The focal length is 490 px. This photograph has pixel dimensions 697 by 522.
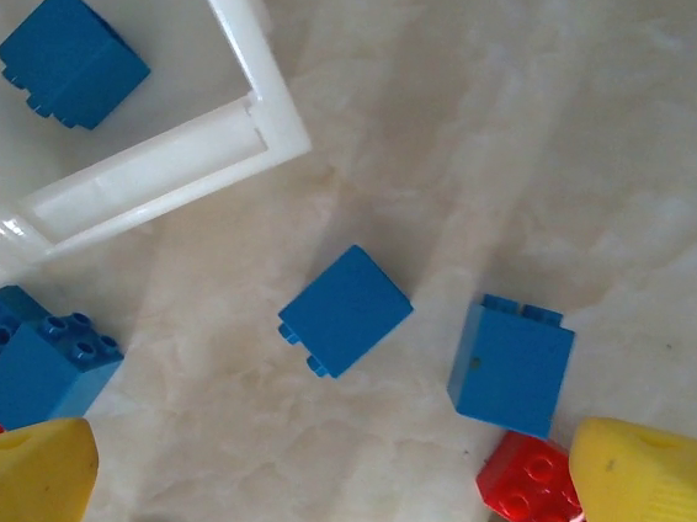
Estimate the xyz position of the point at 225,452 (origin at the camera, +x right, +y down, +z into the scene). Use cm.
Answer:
(-5.3, 8.3, 20.8)

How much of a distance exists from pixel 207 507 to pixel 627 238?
209 millimetres

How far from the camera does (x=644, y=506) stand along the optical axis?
7.5 cm

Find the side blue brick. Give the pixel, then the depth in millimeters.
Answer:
(510, 363), 168 millimeters

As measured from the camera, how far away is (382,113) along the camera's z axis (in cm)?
20.5

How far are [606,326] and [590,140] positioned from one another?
2.95 inches

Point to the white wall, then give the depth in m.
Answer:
(264, 107), 0.162 m

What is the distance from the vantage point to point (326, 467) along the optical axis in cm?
20.4

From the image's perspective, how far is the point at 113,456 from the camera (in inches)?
8.37

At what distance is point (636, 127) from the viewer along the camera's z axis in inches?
7.72

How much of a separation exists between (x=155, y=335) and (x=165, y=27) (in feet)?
0.450

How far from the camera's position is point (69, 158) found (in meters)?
0.213

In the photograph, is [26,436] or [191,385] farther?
[191,385]

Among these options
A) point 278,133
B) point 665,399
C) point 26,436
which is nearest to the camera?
point 26,436

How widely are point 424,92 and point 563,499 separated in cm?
16.5

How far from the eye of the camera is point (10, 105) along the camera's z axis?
0.196 metres

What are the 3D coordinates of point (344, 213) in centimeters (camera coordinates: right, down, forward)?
(-0.2, -2.0, 20.6)

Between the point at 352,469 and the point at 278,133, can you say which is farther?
the point at 352,469

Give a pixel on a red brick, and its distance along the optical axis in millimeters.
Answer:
(533,489), 176 millimeters

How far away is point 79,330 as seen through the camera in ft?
0.665
